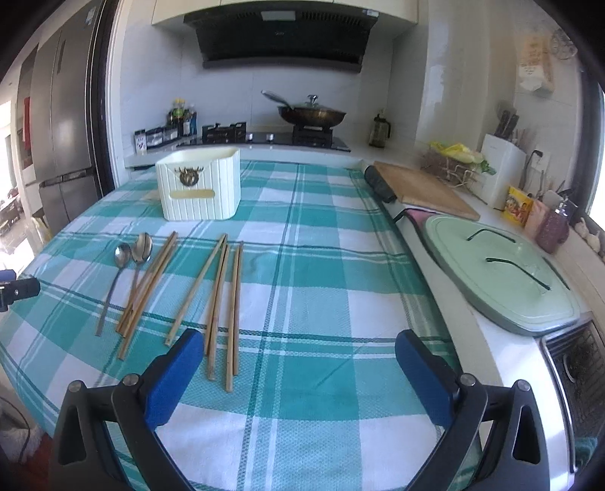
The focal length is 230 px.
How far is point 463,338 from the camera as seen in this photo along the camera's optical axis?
0.669 feet

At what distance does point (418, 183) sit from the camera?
51.7cm

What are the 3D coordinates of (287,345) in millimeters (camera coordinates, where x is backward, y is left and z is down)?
(-237, 12, 89)

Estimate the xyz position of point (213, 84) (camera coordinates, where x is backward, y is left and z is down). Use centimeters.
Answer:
(-101.9, 50.4, -105.3)

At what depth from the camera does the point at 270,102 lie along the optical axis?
3.634ft

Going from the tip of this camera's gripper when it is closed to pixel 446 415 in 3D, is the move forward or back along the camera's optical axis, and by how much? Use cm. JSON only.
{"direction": "back", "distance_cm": 7.4}

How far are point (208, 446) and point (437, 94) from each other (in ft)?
3.79

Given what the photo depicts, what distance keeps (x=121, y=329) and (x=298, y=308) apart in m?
0.23

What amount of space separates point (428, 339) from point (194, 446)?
276mm

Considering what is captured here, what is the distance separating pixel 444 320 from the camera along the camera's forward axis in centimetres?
24.8

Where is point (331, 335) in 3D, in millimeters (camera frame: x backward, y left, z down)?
(-251, -37, 83)

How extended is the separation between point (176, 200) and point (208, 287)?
222mm

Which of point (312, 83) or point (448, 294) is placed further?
point (312, 83)

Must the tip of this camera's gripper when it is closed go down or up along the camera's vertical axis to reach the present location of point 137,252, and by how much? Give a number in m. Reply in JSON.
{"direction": "up", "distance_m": 0.051}

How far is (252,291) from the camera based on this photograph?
29.7cm

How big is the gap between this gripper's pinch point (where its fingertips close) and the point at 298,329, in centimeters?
13.2

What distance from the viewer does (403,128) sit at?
871mm

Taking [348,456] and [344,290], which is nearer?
[348,456]

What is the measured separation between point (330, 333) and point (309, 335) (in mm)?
25

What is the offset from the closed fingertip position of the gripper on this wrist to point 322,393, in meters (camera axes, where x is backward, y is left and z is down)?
(-0.064, -0.022, 0.088)

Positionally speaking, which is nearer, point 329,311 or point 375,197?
point 329,311

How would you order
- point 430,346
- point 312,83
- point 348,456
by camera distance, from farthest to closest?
point 312,83 > point 430,346 > point 348,456

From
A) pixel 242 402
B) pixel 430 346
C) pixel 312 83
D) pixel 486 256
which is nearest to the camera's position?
pixel 242 402

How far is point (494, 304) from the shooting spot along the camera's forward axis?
0.19 metres

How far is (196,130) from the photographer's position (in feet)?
3.85

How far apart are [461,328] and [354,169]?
70.5 centimetres

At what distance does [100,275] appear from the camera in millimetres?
280
